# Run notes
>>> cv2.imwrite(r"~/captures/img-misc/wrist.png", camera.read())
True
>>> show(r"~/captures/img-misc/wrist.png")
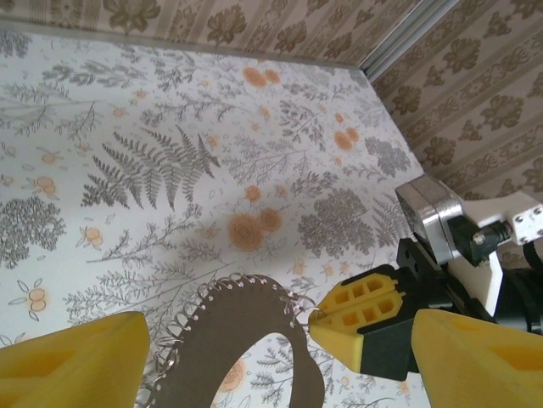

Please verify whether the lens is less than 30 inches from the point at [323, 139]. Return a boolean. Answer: true
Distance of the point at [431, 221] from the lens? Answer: 7.0 inches
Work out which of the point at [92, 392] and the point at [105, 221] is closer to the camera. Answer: the point at [92, 392]
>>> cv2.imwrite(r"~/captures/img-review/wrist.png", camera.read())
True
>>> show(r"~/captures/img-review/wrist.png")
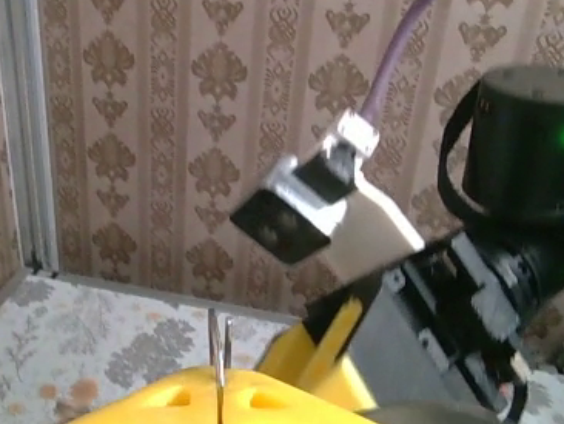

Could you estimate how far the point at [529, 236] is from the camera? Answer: 11.8 inches
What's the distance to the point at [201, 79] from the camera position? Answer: 28.1 inches
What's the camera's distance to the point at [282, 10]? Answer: 26.2 inches
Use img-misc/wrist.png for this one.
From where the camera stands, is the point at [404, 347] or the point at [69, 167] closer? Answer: the point at [404, 347]
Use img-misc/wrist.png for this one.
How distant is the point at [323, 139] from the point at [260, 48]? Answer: 8.0 inches
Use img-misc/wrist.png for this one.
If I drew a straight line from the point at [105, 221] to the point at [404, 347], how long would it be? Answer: 10.2 inches
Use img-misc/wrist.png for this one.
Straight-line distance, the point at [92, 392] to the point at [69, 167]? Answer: 11.2 inches
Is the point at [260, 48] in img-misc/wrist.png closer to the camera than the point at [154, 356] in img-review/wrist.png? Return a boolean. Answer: true
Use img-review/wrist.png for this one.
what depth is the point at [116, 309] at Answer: 29.9 inches
